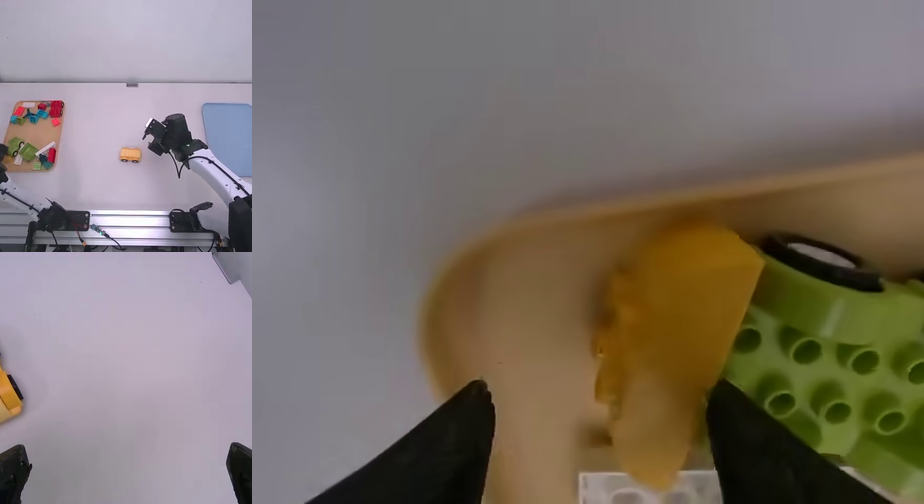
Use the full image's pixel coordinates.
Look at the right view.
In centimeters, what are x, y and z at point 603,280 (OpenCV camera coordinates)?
(0.2, 0.7, 11.6)

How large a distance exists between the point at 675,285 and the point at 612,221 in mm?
30

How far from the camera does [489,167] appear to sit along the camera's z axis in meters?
0.105

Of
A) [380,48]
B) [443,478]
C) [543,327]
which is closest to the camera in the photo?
[443,478]

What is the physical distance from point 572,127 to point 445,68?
0.107 ft

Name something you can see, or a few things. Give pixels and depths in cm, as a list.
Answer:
- yellow block (677, 334): 9.2 cm

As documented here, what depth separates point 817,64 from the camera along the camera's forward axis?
100mm

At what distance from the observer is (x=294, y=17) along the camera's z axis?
91 mm

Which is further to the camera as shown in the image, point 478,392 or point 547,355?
point 547,355

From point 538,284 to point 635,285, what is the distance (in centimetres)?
3.0

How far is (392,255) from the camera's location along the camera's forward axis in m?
0.112

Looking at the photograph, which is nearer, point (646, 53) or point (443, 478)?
point (443, 478)

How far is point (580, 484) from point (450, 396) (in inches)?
1.94

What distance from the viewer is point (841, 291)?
0.300 feet

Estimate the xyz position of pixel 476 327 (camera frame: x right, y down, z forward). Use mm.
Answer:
(-35, 21, 119)

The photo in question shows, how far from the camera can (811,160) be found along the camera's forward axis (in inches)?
4.25

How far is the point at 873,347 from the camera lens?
10.0 centimetres

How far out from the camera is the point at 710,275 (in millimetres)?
86
